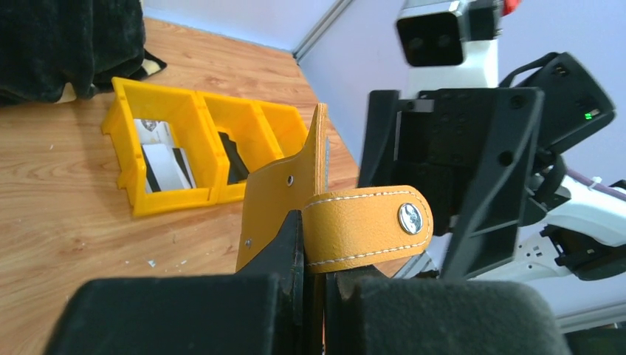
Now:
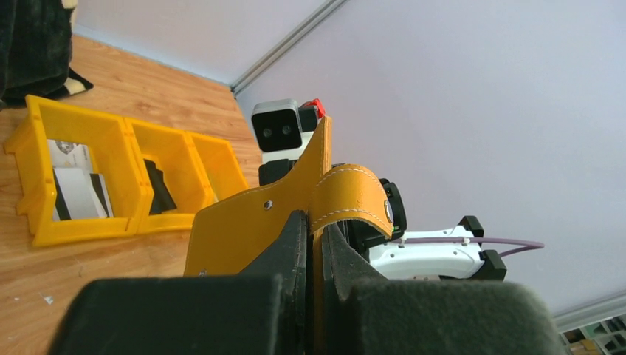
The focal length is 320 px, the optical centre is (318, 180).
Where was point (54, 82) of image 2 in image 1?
[133, 63]
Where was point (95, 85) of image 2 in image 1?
[168, 64]
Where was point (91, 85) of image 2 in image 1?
[165, 64]
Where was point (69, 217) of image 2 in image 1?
[159, 189]
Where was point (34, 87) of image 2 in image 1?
[117, 70]
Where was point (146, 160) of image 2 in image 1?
[220, 132]
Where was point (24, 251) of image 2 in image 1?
[128, 221]
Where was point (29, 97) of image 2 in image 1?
[114, 79]
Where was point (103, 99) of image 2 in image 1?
[177, 76]
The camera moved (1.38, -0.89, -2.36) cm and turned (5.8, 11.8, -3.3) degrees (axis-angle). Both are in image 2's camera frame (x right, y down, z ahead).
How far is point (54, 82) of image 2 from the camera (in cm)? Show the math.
Same point in image 1: (133, 63)
Lens distortion: small
Without the rotation = (133, 63) rotated by (-5.8, -11.8, 3.3) degrees = (49, 70)
Parallax in y = 70 − 82 = -12 px
Pixels from centre = 70 − 180 = -110 px
Depth = (focal length × move down − pixels from centre × move ahead) / parallax = (320 × (-0.89) − (-110) × (-2.36)) / (-12) = (-284.8 − 259.6) / (-12) = -544.4 / (-12) = 45.4 cm
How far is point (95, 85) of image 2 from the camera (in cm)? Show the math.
Same point in image 1: (168, 64)
Lens distortion: small
Without the rotation = (168, 64) rotated by (-5.8, -11.8, 3.3) degrees = (92, 76)
Parallax in y = 76 − 85 = -9 px, too small to triangulate
Depth ≈ 58.0 cm
